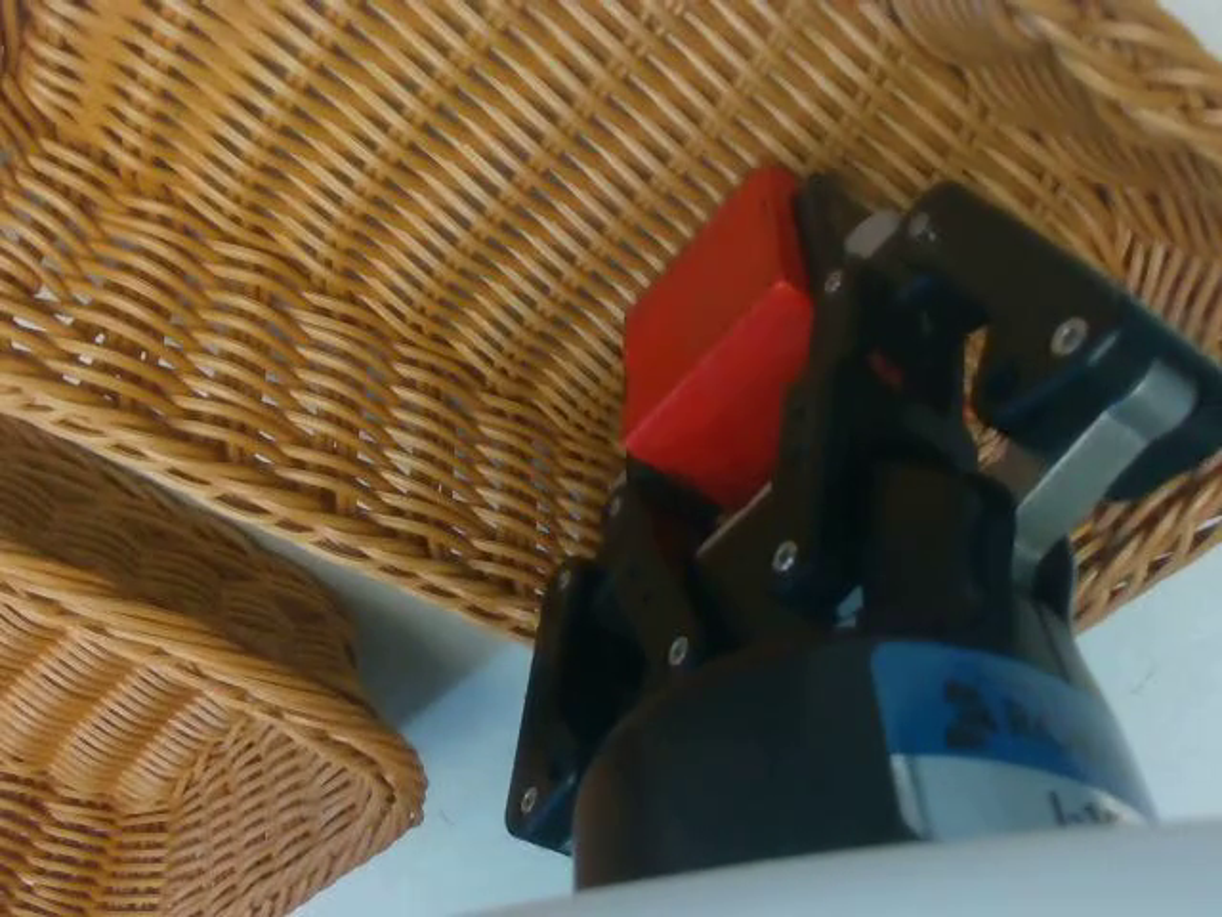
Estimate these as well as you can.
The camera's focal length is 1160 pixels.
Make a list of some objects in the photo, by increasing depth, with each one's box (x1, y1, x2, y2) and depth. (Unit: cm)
- brown wicker basket: [0, 0, 1222, 636], 27.6 cm
- brown wicker basket: [0, 420, 424, 917], 39.6 cm

